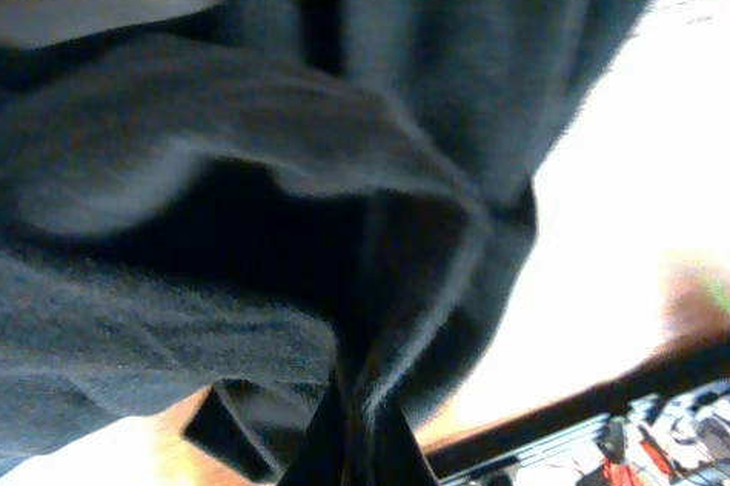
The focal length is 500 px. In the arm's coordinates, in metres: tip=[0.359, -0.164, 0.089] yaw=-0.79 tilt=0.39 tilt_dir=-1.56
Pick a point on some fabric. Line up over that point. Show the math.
Fabric: at (203, 199)
Going straight down, the gripper lands at: (295, 192)
Gap right in the image ≈ -0.025 m
Gap up in the image ≈ 0.004 m
Image right, in the arm's axes = (cos(yaw), sin(yaw)) = (cos(-0.79), sin(-0.79)) = (0.704, -0.710)
Image up, in the arm's axes = (-sin(yaw), cos(yaw)) = (0.710, 0.704)
Move = gap right × image right + gap up × image up = -0.025 × (0.704, -0.710) + 0.004 × (0.710, 0.704) = (-0.015, 0.021) m
New position = tip + move = (0.359, -0.164) + (-0.015, 0.021) = (0.344, -0.143) m
Length of the move = √((-0.015)² + 0.021²) = 0.026 m
Lined up already (within 0.02 m)? 0.026 ≥ 0.02, so no
